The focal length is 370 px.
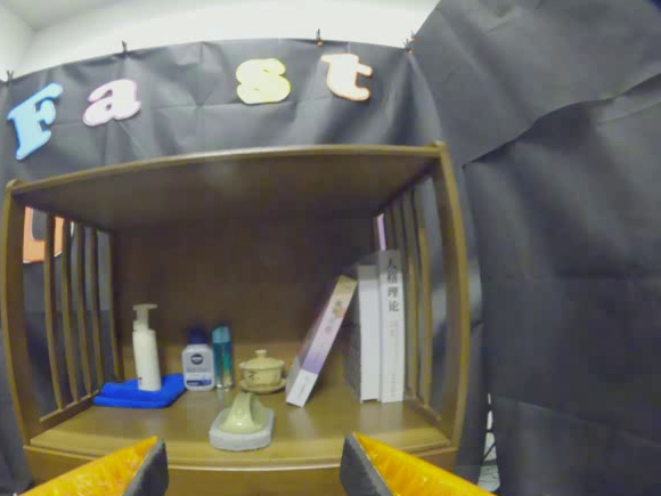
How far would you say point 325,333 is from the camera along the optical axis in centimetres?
55.7

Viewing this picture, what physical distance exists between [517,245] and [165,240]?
35.41 inches

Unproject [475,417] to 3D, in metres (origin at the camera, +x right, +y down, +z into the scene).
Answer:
(0.505, 0.591, 1.000)

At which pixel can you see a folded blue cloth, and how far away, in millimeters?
[139, 393], 507 millimeters

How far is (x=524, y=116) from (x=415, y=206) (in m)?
0.640

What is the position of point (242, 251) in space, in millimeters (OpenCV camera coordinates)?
(-174, 6, 715)

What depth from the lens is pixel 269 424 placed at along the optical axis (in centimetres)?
41.1

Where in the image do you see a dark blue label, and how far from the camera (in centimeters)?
[196, 360], 62.2 centimeters

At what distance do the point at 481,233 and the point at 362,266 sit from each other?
2.245ft

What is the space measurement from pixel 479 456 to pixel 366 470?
3.974 feet

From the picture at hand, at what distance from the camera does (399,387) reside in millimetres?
540

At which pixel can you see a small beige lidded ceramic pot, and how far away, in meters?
[261, 371], 0.610 meters

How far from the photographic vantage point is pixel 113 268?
0.656 m

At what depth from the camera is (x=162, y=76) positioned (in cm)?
124.0

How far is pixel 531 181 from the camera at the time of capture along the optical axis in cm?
86.6

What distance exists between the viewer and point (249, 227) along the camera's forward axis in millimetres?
726

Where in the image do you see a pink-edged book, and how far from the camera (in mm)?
(320, 340), 554 mm

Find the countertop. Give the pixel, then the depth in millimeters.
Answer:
(310,437), 414 millimeters

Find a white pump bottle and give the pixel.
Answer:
(146, 347)

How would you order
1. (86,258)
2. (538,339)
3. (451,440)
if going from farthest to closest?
(538,339), (86,258), (451,440)

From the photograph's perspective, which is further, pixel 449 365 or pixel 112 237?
pixel 112 237

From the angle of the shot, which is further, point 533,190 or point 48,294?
point 533,190

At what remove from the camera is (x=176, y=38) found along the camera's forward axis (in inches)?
52.08
